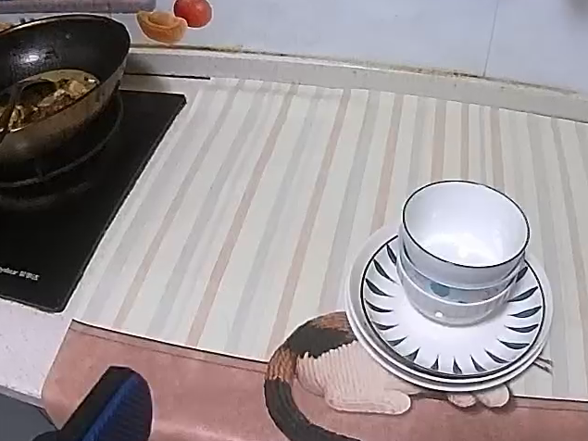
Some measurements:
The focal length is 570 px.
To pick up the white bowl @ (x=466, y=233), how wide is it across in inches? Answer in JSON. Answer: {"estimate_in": 4.5}
